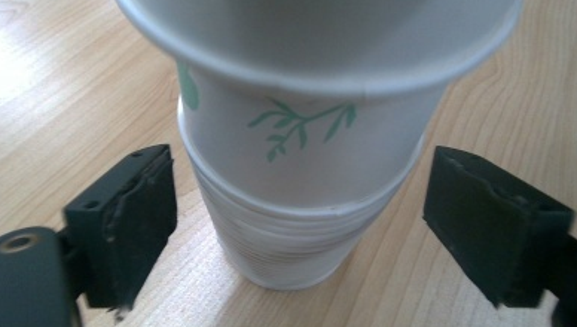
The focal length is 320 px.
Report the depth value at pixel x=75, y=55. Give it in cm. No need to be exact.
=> 24 centimeters
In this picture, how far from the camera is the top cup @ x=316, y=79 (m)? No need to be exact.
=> 0.05 meters
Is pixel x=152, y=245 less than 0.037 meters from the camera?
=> no
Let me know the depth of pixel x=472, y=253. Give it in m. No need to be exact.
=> 0.08 meters
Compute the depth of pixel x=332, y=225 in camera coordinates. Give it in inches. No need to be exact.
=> 3 inches
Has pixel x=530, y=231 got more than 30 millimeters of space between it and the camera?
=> yes
